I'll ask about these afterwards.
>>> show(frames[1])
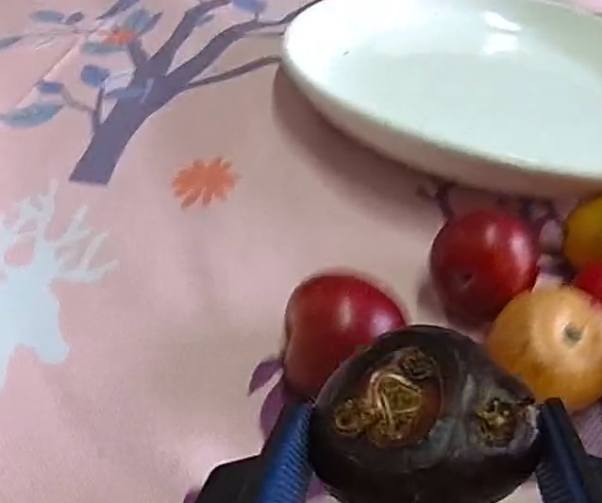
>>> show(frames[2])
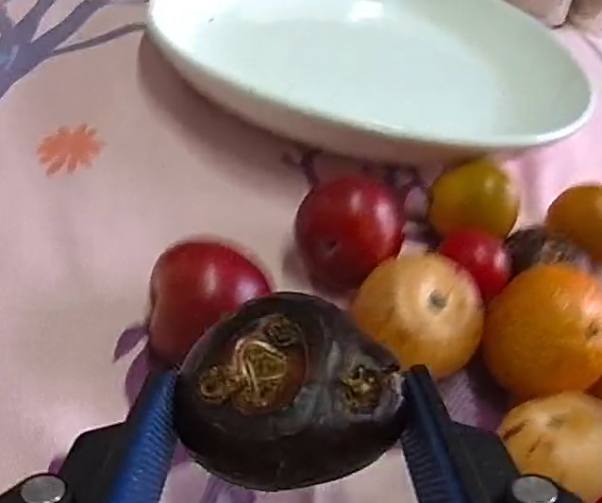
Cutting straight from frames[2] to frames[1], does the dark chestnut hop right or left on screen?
right
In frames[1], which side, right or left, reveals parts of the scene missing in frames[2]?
left
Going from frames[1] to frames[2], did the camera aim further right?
yes
